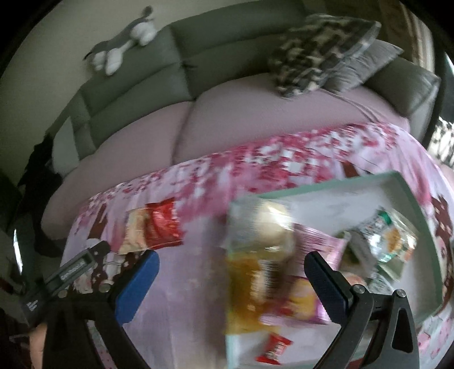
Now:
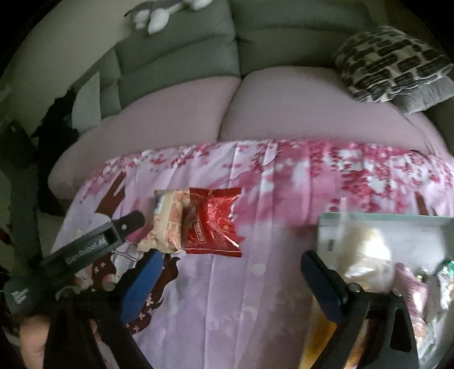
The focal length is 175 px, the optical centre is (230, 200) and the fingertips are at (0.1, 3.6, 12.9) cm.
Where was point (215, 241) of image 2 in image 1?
[164, 237]
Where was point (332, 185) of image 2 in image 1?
[250, 178]
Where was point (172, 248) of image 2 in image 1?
[140, 247]
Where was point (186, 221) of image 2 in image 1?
[147, 227]
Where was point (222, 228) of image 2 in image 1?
[169, 227]
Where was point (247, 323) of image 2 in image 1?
[192, 291]
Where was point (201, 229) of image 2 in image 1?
[154, 230]
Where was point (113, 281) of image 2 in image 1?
[107, 283]
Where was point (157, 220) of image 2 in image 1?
[128, 230]
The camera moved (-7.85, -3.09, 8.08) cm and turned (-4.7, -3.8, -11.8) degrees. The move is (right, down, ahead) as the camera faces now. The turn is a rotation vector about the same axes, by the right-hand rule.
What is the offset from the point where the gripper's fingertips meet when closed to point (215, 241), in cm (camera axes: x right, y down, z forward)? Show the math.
Same point in image 1: (164, 237)
Lens distortion: too large to triangulate
Depth ~ 18.9 cm
Right of the camera ~ -1.7 cm
Down from the camera ~ 4.6 cm
From the fingertips = (right, down, depth) - fingertips = (-1.7, 4.6, 18.9) - (0.1, 3.6, 12.9) = (-1.8, 1.0, 6.0) cm
Would the fingertips close on that exact spot? no
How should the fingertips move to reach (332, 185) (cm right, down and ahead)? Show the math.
Same point in image 1: (250, 178)
Lens distortion: too large to triangulate
Depth ~ 21.3 cm
Right of the camera ~ 14.2 cm
Down from the camera ~ -2.1 cm
From the fingertips = (right, down, depth) - fingertips = (14.2, -2.1, 21.3) - (0.1, 3.6, 12.9) = (14.1, -5.7, 8.4) cm
Would the fingertips close on that exact spot? no
